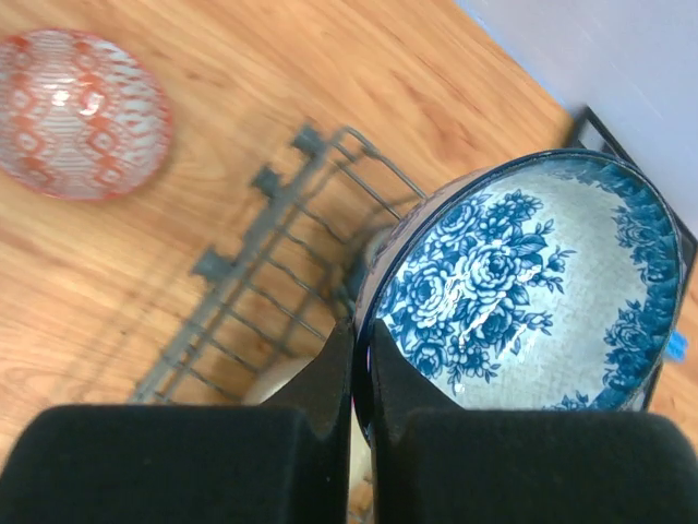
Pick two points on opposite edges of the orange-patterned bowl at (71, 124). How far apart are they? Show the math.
Physical size ≈ 11.3 cm
Opposite edges: (69, 31), (69, 199)
Size in the image = 199 - 31 = 168 px
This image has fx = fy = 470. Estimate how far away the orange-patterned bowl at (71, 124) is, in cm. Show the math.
Depth = focal length * physical size / size in the image = 470 * 11.3 / 168 = 31.6 cm
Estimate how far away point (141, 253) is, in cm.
37.7
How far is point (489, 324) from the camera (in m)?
0.181
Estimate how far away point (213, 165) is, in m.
0.408
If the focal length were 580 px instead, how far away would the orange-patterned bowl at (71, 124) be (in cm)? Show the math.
Depth = focal length * physical size / size in the image = 580 * 11.3 / 168 = 39.0 cm
